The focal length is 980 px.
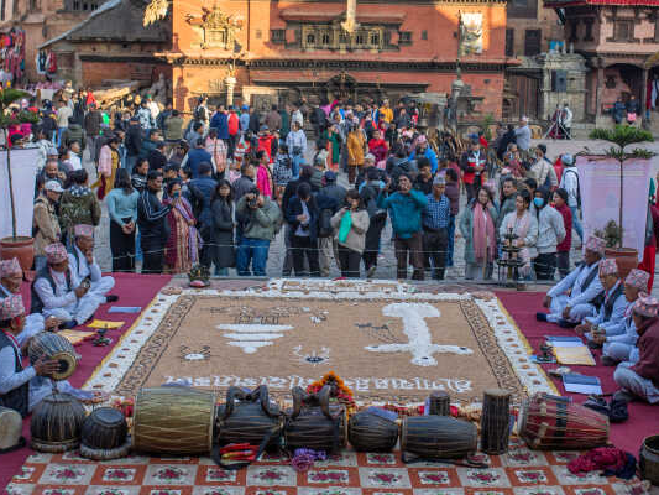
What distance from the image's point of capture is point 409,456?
749 cm

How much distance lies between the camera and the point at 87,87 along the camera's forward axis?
3979 centimetres

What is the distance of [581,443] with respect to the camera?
7.60 meters

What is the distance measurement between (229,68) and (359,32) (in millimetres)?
5128

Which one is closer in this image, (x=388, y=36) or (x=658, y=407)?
(x=658, y=407)

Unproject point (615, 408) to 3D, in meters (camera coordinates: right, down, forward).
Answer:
(2.39, 1.35, 8.16)

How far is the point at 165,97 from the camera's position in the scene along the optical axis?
3840cm

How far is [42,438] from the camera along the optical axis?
24.4 feet

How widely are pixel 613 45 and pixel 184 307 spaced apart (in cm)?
3342

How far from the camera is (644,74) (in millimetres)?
40287

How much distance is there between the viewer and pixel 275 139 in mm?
20380

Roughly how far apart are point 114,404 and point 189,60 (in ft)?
97.5

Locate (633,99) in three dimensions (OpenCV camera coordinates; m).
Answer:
(12.80, -6.22, 41.13)

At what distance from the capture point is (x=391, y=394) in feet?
28.6

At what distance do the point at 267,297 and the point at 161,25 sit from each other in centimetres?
3065

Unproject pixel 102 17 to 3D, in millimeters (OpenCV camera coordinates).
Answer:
(-9381, -9458, 40386)

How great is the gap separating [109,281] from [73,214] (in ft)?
5.44

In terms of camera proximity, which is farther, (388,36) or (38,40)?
(38,40)

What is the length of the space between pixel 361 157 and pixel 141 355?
39.8 feet

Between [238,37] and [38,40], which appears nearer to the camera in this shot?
[238,37]

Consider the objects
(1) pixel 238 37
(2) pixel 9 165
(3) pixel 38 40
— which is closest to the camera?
(2) pixel 9 165

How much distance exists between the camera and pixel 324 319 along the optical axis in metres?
10.9

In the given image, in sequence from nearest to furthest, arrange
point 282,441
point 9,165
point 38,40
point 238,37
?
point 282,441 < point 9,165 < point 238,37 < point 38,40
